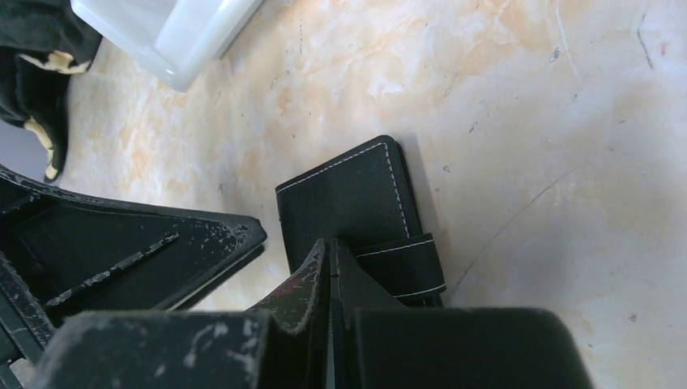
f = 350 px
* **sensor-to-strap at pixel (x=404, y=263) distance:** 12.9 centimetres
* **estimated depth of the spot at (x=628, y=151):** 9.9 centimetres
* **camera-to-spot at (x=662, y=201) distance:** 9.5 centimetres
